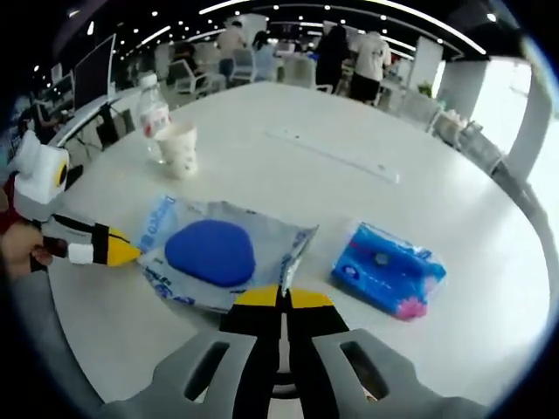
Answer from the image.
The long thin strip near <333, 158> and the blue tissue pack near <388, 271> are 23.9 centimetres apart.
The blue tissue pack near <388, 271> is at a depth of 17.2 centimetres.
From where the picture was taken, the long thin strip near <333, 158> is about 34.4 centimetres away.
